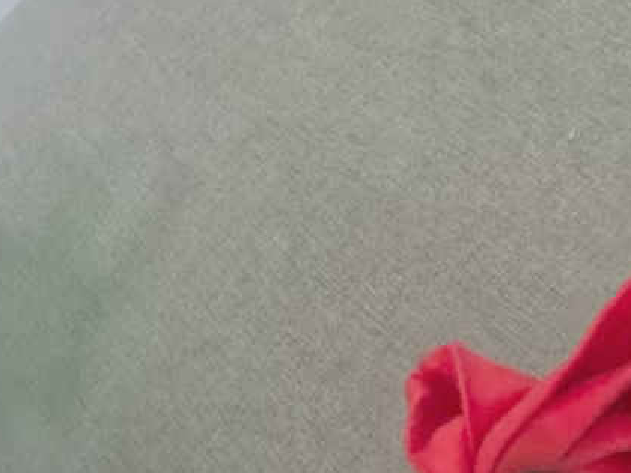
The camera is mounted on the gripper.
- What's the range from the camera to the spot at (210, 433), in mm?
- Approx. 280 millimeters.
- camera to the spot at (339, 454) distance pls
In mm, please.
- Approx. 242 millimeters.
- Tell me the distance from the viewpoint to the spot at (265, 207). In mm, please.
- Approx. 314 millimeters.
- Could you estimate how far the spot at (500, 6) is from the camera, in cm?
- Approx. 30.6 centimeters.
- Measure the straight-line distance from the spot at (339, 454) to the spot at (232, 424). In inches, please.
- Approx. 1.9 inches.
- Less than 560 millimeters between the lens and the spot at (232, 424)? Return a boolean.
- True
